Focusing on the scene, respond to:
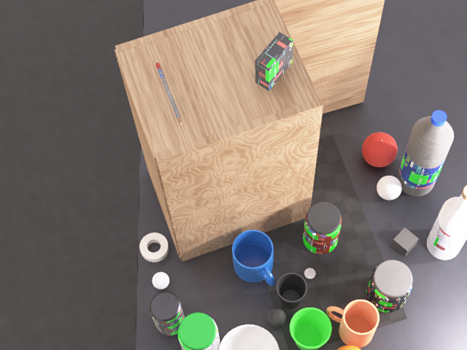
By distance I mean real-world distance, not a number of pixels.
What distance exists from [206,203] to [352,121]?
54.9 cm

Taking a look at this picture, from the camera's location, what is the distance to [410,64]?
224.8cm

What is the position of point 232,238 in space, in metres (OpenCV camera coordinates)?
(-0.002, 0.143, 2.026)

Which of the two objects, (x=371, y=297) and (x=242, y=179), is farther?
(x=371, y=297)

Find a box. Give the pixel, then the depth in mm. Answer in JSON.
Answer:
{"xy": [273, 61], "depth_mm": 1548}

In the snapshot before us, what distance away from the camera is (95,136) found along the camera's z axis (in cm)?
304.6

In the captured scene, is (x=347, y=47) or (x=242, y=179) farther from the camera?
(x=347, y=47)

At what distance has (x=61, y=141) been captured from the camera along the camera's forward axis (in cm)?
304.1

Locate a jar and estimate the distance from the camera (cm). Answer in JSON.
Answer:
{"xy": [390, 286], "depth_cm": 188.8}

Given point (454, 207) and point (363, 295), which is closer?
point (454, 207)

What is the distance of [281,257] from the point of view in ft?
6.70

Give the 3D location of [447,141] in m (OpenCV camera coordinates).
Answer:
(0.449, -0.071, 1.880)

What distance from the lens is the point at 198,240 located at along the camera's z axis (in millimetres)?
1963

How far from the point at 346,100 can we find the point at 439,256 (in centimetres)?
43.6

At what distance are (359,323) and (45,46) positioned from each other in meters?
1.74

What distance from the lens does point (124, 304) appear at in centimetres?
279.7

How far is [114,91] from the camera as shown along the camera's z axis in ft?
10.23

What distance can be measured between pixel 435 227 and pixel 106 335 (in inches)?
48.21

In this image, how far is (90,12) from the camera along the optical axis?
10.689 feet
